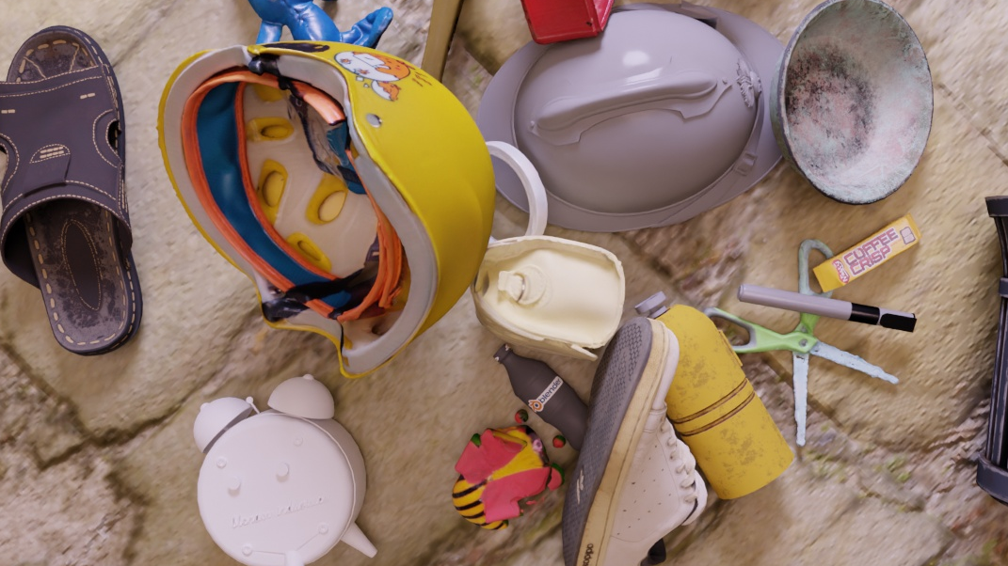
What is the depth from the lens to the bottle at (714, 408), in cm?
68.6
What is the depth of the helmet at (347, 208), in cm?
58.4
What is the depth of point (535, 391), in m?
0.687
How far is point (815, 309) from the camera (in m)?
0.688
